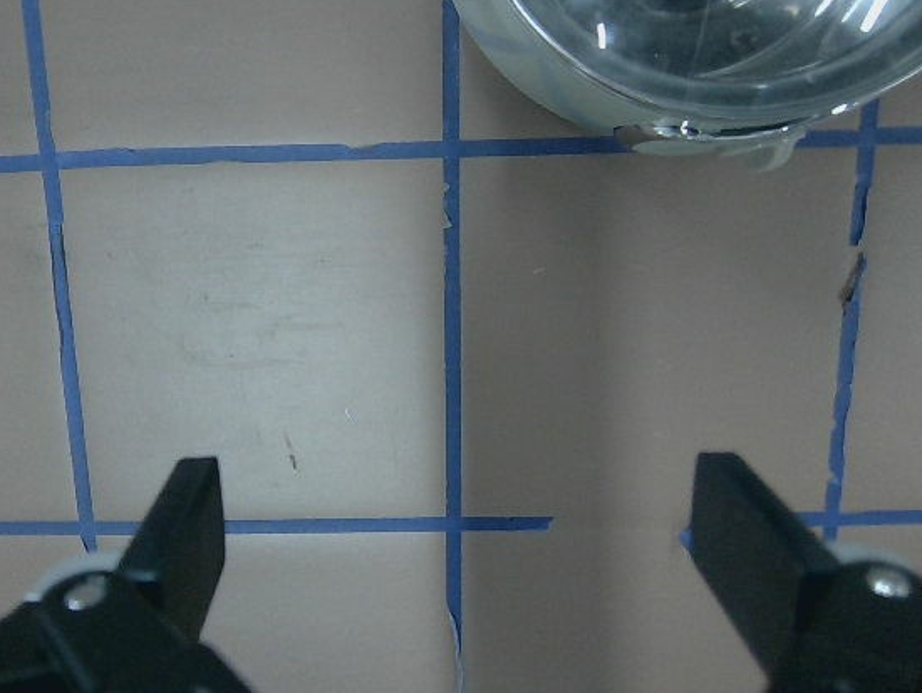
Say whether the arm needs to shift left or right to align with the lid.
Right.
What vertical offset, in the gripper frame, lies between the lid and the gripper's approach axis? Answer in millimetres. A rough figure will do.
Up: 128 millimetres.
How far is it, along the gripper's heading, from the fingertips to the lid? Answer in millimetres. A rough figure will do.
About 260 millimetres.
